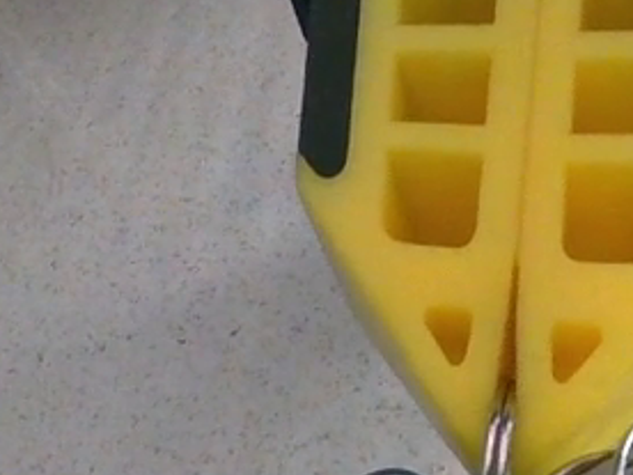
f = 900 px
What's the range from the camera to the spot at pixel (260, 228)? 50.5 cm
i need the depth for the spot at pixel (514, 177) 9.3 cm
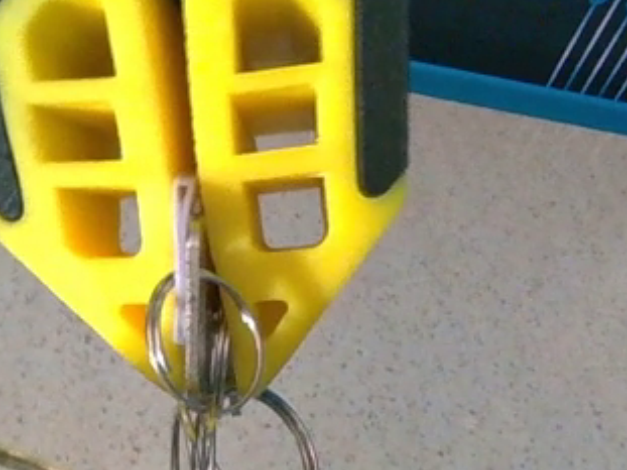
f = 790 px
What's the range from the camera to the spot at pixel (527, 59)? 77.3 cm
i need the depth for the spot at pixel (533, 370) 48.9 cm
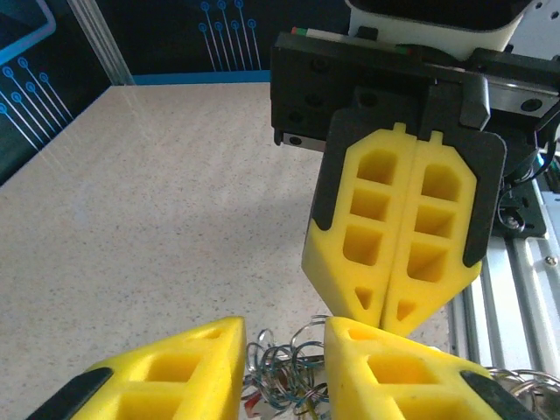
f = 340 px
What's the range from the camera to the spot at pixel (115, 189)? 52.9 cm
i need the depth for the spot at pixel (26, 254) 46.4 cm
